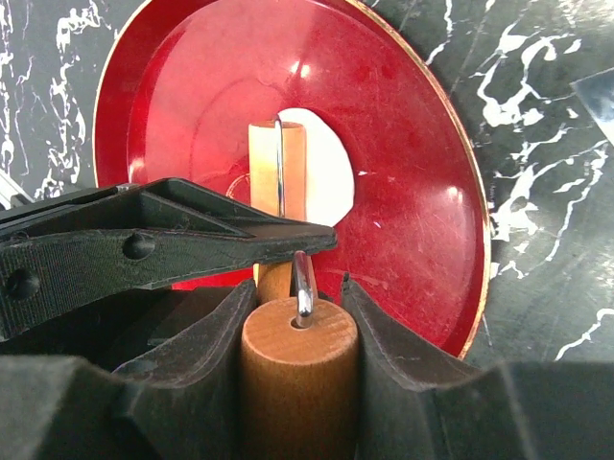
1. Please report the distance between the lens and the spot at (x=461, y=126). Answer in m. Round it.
Roughly 0.20 m from the viewpoint.
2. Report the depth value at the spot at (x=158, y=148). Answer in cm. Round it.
Somewhere near 32 cm.
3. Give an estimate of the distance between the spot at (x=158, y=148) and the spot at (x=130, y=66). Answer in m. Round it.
It's about 0.06 m.
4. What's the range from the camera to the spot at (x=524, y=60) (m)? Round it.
0.18 m, roughly.
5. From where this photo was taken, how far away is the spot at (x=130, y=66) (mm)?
289 mm, roughly.
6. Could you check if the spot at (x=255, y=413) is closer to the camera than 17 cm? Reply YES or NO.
YES
